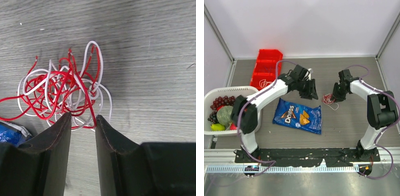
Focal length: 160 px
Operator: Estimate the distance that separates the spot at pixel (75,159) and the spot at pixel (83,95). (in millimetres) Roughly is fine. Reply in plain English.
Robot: A straight line from the spot at pixel (75,159) to the spot at pixel (83,95) would be 121 millimetres long.
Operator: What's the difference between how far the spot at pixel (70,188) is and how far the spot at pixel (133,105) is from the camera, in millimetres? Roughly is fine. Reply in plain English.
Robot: The depth of the spot at pixel (70,188) minus the depth of the spot at pixel (133,105) comes out to 145 millimetres.
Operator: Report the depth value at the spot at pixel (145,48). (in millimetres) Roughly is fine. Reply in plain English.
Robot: The range from the camera to the spot at pixel (145,48) is 126 millimetres.
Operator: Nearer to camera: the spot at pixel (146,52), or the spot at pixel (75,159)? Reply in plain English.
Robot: Between the spot at pixel (146,52) and the spot at pixel (75,159), the one closer to the camera is the spot at pixel (146,52).
